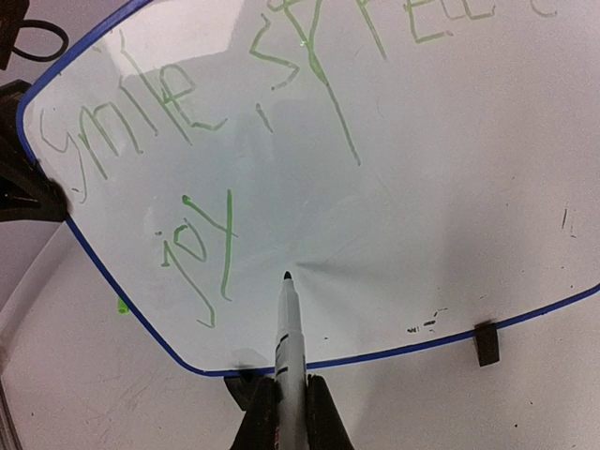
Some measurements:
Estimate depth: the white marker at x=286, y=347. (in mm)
97 mm.

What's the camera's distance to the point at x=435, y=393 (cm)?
16.3 cm.

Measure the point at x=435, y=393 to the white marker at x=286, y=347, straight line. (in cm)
12.6 cm.

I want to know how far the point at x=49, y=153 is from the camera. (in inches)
5.0 in.

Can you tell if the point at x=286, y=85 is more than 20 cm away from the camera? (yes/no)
No.

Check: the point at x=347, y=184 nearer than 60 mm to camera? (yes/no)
No.

